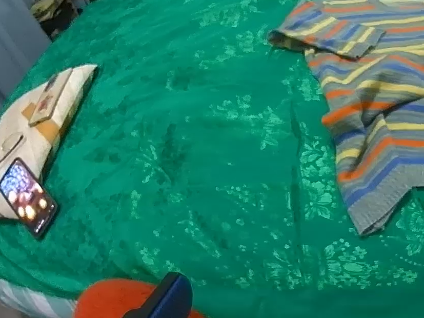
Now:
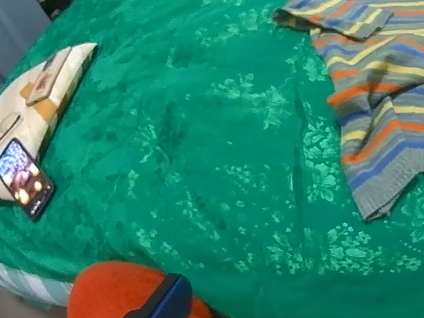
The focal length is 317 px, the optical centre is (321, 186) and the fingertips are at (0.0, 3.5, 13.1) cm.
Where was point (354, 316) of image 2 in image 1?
out of view
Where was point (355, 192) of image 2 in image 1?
[351, 208]
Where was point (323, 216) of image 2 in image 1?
[320, 232]
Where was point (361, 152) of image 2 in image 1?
[356, 169]
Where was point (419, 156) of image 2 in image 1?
[412, 171]
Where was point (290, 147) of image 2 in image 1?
[287, 166]
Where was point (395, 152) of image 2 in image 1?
[388, 168]
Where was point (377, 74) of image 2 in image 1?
[370, 93]
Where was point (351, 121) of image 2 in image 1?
[346, 139]
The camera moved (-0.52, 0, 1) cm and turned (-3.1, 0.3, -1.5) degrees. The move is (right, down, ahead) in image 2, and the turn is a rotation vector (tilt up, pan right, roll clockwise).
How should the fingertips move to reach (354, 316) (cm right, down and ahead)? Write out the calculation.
Same point in image 1: out of view, so can't triangulate
Depth: about 29.1 cm
Right of the camera: about 3.3 cm
Down from the camera: about 12.8 cm
Offset = (right, down, depth) - fingertips = (3.3, 12.8, 29.1) - (0.0, 3.5, 13.1) = (3.3, 9.3, 16.0) cm
Between the fingers? no
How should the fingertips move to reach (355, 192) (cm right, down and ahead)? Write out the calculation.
Same point in image 1: (351, 208)
Lens distortion: small
Corrected for the turn = (351, 208) rotated by (3.1, -0.3, 1.5) degrees = (349, 192)
Disparity in x = 349 - 355 = -6 px, too small to triangulate
Depth: about 29.7 cm
Right of the camera = (x - centre x) * depth / focal length = (355 - 321) * 29.7 / 317 = 3.2 cm
Down from the camera = (y - centre y) * depth / focal length = (192 - 186) * 29.7 / 317 = 0.6 cm
Offset = (right, down, depth) - fingertips = (3.2, 0.6, 29.7) - (0.0, 3.5, 13.1) = (3.2, -2.9, 16.6) cm
Between the fingers? no
